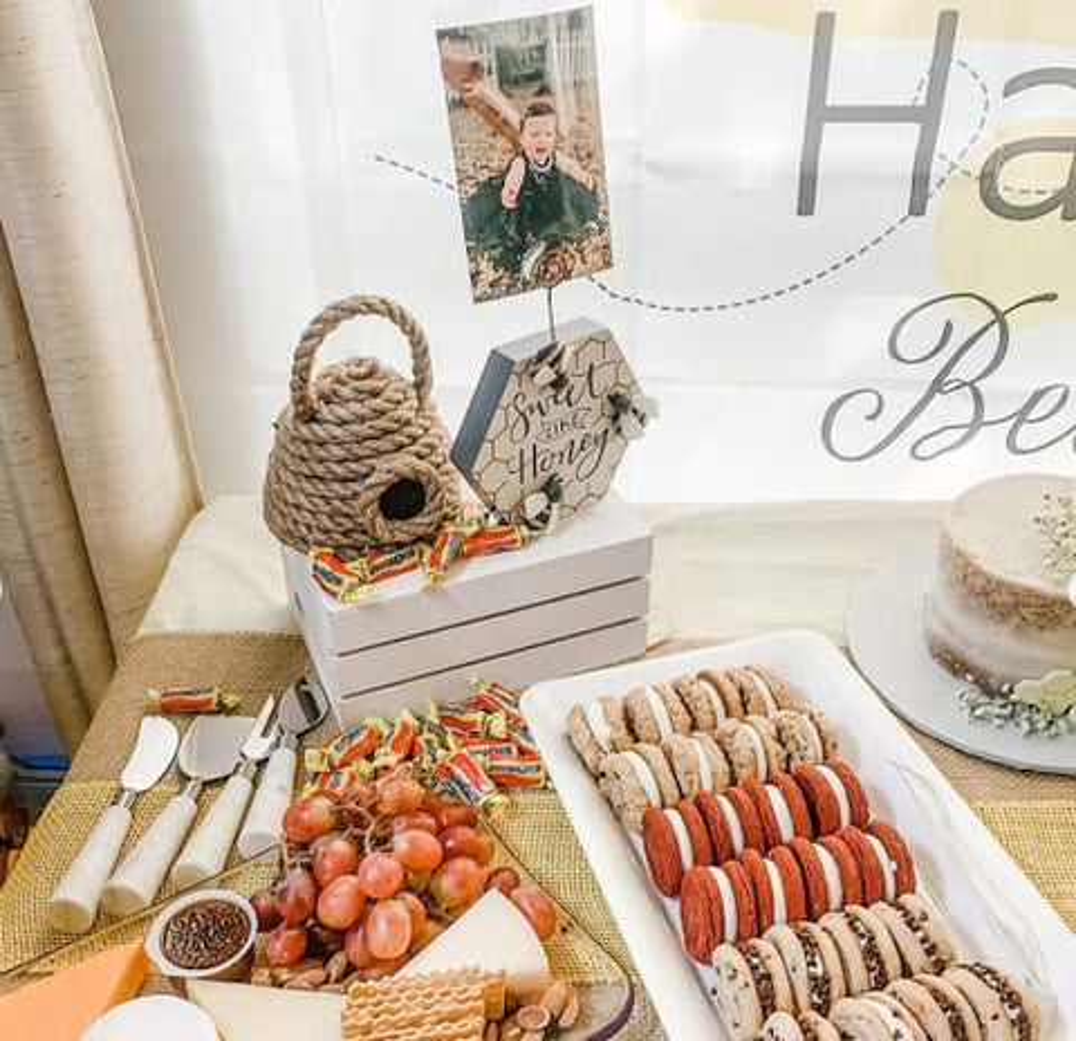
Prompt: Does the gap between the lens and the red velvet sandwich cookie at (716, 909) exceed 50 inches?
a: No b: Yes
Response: a

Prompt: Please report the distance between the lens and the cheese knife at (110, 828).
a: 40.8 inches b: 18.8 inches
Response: a

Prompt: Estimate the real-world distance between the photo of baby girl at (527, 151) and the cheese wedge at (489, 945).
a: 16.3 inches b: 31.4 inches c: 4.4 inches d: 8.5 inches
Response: a

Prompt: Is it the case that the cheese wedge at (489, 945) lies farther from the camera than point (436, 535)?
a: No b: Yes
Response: a

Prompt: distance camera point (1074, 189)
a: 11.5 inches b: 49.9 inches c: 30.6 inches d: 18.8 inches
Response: b

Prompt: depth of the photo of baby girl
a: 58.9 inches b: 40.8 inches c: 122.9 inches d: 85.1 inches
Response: b

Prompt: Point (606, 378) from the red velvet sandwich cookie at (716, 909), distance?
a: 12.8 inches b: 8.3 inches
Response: a

